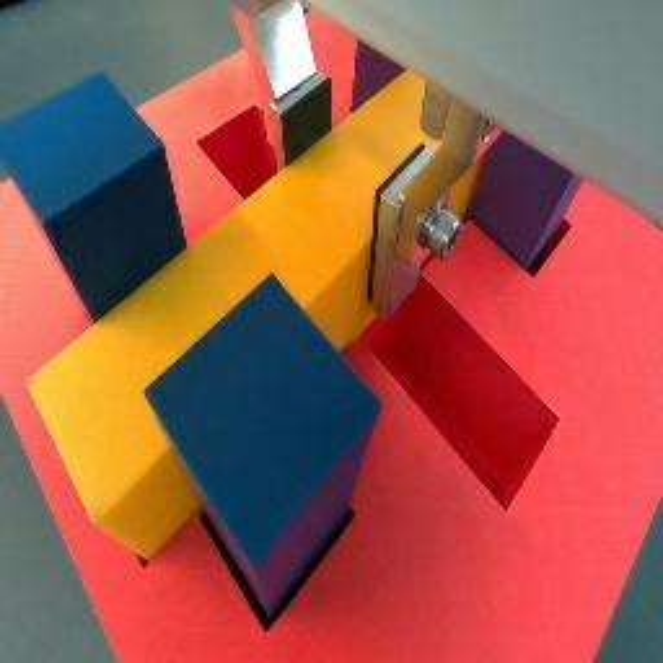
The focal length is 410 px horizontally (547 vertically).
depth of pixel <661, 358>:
6 in
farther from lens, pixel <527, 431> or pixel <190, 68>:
pixel <190, 68>
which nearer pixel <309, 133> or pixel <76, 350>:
pixel <76, 350>
